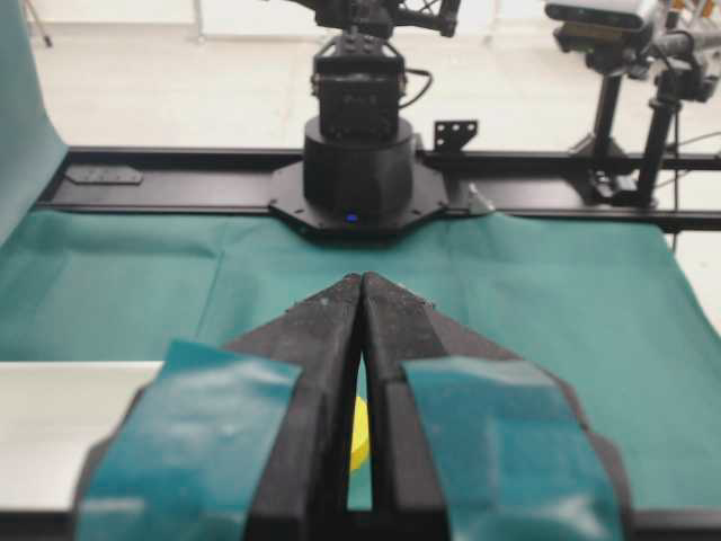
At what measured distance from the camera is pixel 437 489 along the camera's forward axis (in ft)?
0.294

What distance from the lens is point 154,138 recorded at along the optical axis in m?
2.875

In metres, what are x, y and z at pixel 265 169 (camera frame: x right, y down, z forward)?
(-0.109, -0.126, 0.942)

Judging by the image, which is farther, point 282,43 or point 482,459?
point 282,43

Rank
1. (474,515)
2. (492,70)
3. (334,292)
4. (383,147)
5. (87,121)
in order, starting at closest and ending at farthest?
(474,515) < (334,292) < (383,147) < (87,121) < (492,70)

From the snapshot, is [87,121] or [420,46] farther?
[420,46]

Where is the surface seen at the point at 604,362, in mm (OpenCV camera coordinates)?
(211, 80, 592)

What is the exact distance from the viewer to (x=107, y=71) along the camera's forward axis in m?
3.692

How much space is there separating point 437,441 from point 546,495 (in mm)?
14

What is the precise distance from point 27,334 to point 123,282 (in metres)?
0.105

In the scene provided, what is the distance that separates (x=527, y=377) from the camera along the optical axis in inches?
3.87

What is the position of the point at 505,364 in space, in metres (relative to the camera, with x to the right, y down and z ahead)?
(0.023, 0.014, 0.103)

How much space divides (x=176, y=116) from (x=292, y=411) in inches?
124.37

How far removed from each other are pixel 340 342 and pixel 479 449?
3.6cm

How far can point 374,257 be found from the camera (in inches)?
28.94

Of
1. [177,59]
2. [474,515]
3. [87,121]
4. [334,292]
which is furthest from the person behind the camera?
[177,59]

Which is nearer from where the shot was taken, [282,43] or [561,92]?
[561,92]

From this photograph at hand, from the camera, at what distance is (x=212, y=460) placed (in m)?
0.079

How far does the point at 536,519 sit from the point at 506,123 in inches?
117.66

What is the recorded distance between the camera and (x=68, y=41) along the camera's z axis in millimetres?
4207

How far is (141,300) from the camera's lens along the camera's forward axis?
0.675 m

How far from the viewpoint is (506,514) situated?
85 millimetres

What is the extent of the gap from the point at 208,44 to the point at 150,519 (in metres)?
4.359
